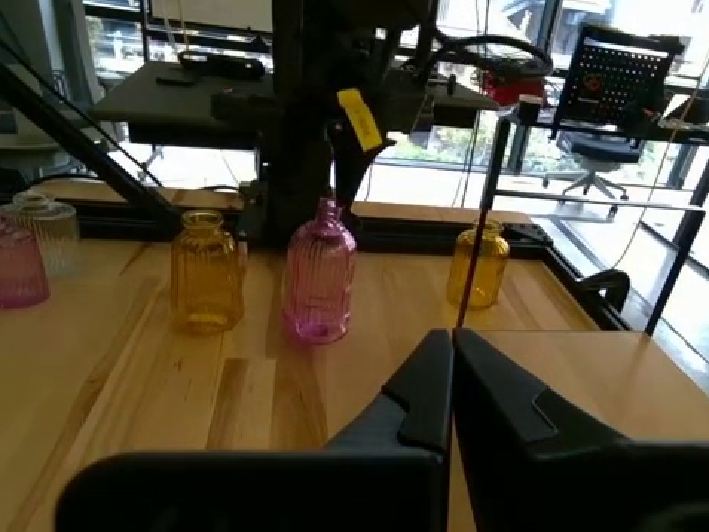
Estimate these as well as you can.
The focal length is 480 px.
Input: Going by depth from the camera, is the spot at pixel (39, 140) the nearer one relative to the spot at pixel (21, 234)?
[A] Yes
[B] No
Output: [B]
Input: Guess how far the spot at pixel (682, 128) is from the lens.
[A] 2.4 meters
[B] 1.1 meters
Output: [A]
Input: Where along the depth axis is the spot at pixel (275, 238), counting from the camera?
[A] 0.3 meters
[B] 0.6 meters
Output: [B]
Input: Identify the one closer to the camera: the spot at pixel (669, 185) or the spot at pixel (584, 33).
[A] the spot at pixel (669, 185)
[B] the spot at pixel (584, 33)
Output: [B]
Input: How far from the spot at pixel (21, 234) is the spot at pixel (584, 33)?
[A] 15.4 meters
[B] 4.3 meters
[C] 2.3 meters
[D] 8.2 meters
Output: [C]
